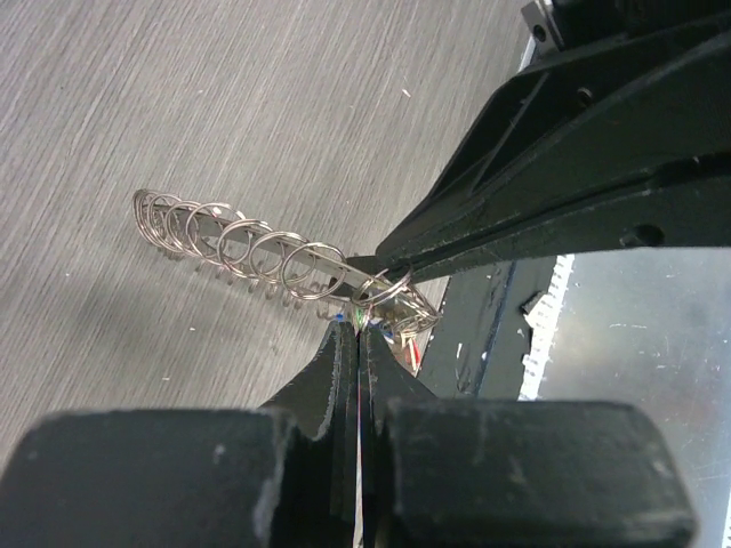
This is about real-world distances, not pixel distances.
Input: How much is the distance from point x=194, y=489 to point x=579, y=380?
Output: 469 millimeters
Input: How much is the distance from point x=177, y=63 to point x=152, y=121?
Output: 45 millimeters
Input: How much is the distance from point x=48, y=121 to point x=476, y=18?
Output: 357 millimeters
Input: Is point x=48, y=121 at less than 100 millimeters from the camera?
Output: Nope
Input: What's the camera's distance to point x=442, y=50?
Output: 391 millimeters
